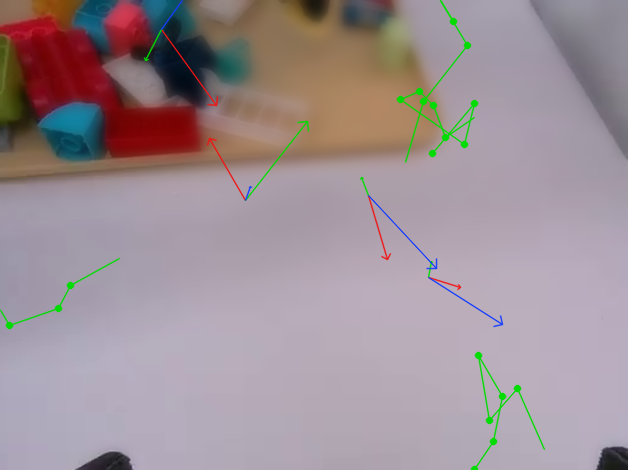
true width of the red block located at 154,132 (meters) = 0.03
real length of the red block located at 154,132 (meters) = 0.07
